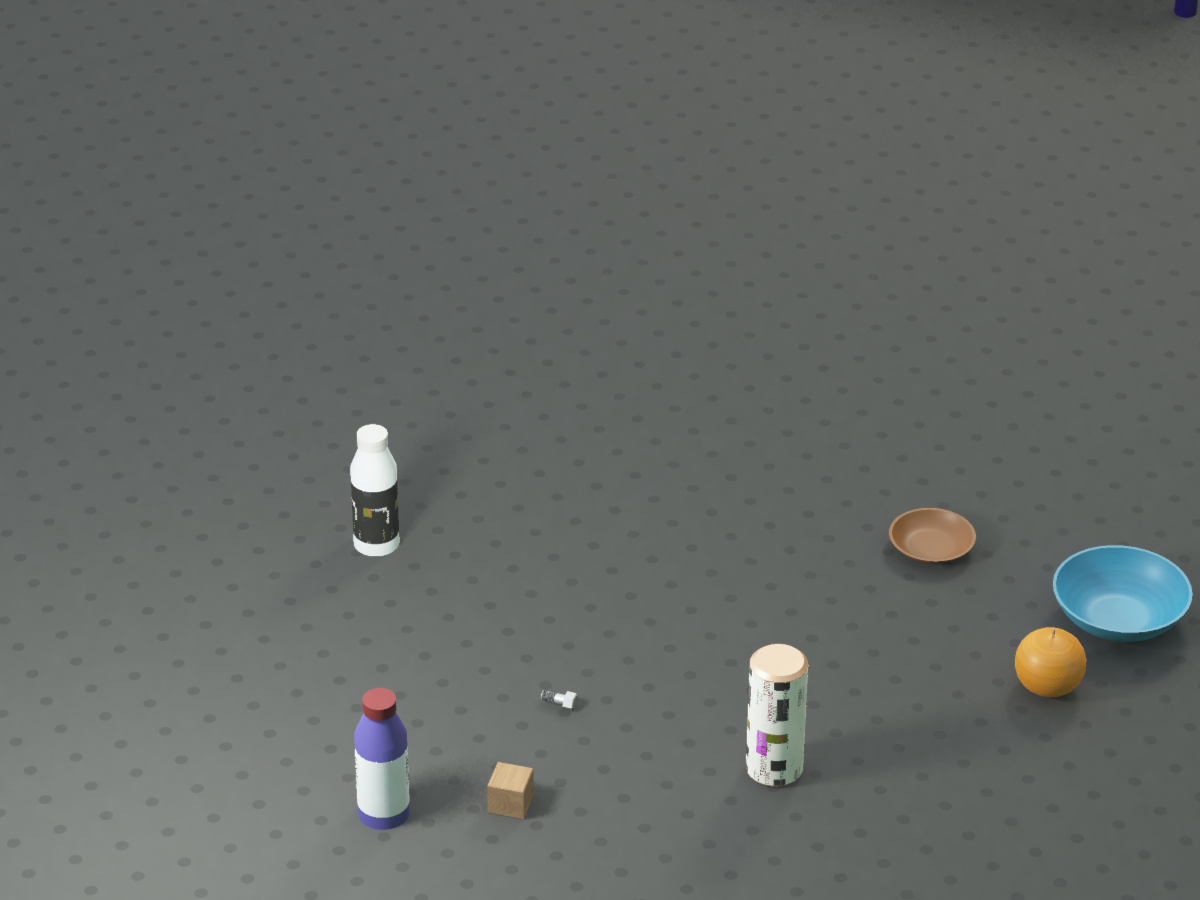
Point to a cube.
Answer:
(510, 790)

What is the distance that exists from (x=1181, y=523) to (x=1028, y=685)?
33.4 cm

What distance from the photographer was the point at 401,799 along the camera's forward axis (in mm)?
3300

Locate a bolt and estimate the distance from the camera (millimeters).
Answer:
(561, 699), 3442 millimeters

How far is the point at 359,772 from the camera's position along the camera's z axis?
328.4 cm

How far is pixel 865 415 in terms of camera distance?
12.557ft

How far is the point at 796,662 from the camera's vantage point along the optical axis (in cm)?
329.6

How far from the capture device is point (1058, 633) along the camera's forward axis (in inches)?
135.62

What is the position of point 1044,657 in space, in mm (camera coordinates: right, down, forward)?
(419, 196, 3427)

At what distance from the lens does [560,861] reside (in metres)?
3.279

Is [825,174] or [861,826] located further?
[825,174]

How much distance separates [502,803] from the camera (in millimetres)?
3318

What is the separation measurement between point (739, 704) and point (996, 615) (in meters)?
0.289

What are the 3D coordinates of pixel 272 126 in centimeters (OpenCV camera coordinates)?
(-38.6, -38.1, 428.4)

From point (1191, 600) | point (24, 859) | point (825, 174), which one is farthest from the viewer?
point (825, 174)

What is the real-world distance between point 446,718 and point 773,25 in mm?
1349

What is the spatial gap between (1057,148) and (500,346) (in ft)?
2.496

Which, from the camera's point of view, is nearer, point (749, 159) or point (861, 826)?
point (861, 826)

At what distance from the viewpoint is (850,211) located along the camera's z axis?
4.143 meters
